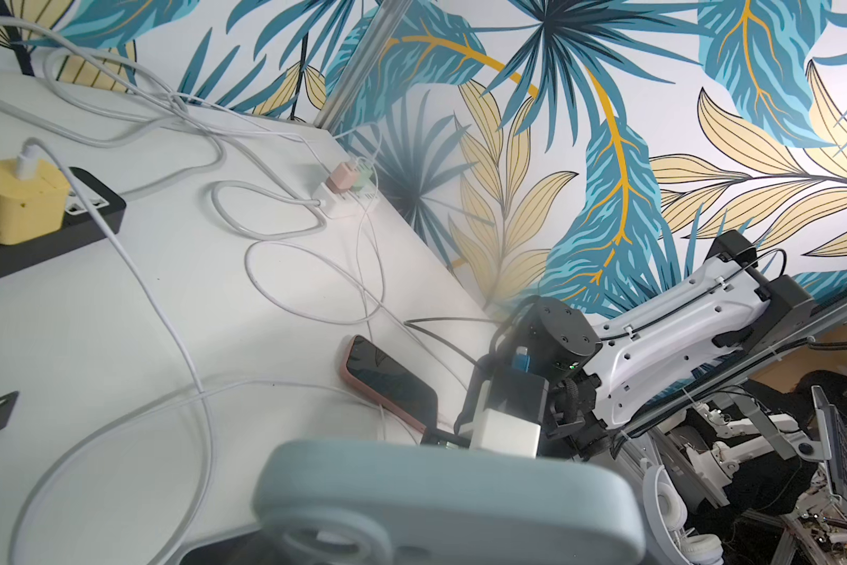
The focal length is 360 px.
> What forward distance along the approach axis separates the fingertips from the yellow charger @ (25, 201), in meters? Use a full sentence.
Moving straight along its axis, the tool tip reaches the level of the yellow charger @ (25, 201) after 0.18 m.
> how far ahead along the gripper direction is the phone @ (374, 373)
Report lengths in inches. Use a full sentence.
The gripper's remaining advance to be level with the phone @ (374, 373) is 12 in.
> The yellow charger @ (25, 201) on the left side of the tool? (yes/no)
yes
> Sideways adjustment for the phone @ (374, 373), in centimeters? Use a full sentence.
The lateral move that lines the hand up with the phone @ (374, 373) is 8 cm left.
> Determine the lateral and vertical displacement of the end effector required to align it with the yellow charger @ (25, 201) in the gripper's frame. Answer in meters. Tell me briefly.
You'd move 0.27 m left and 0.05 m up.
